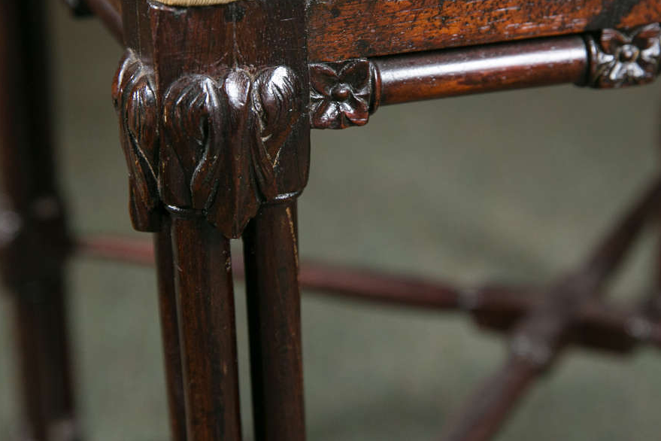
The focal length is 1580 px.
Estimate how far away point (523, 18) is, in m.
0.547
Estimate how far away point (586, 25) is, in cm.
56.0
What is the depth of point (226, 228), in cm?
51.7
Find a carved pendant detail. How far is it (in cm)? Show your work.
Position in the image: (204, 141)
Opposite edges: (125, 156), (301, 117)
Size in pixels = √((301 - 125)² + (156 - 117)²) = 180 px
Real size ≈ 5.8 cm
Depth = focal length × real size / size in pixels = 1580 × 5.8 / 180 = 50.9 cm
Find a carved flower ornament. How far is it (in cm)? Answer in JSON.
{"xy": [626, 56], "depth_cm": 56.6}
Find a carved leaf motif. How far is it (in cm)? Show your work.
Position in the image: (138, 138)
Opposite edges: (131, 52), (148, 229)
Size in pixels = √((148 - 131)² + (229 - 52)²) = 178 px
Real size ≈ 5.8 cm
Depth = focal length × real size / size in pixels = 1580 × 5.8 / 178 = 51.5 cm
